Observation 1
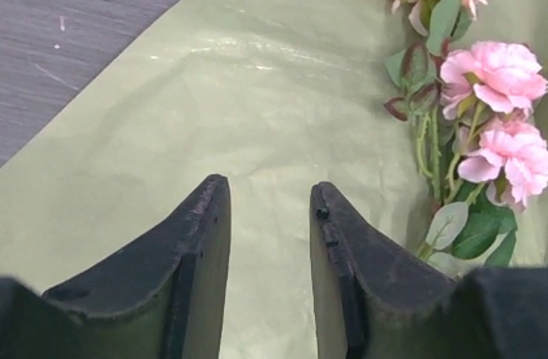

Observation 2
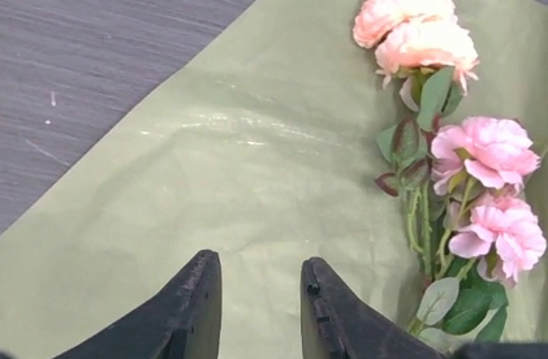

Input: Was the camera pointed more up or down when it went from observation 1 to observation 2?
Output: Up.
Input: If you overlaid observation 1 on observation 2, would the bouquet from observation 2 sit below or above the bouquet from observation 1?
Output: Below.
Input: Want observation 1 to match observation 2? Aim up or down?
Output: Up.
